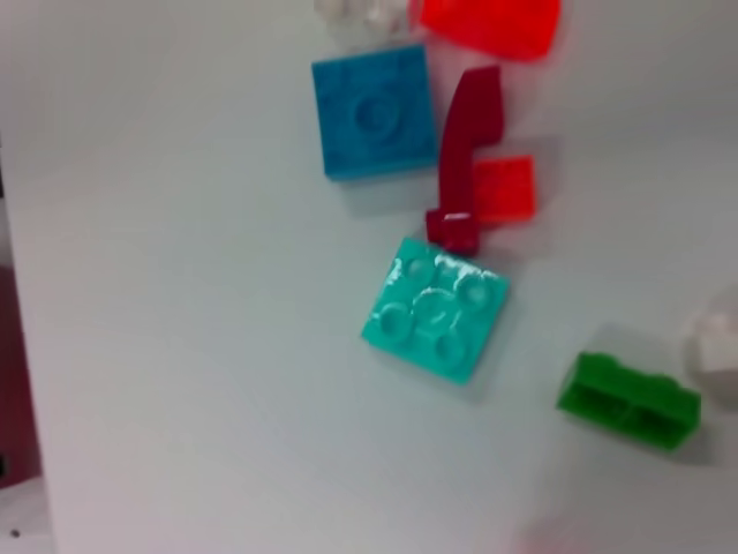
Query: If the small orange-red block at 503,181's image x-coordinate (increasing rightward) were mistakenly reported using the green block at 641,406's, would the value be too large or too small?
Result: too large
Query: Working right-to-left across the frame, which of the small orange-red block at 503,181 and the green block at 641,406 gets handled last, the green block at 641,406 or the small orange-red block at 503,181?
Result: the small orange-red block
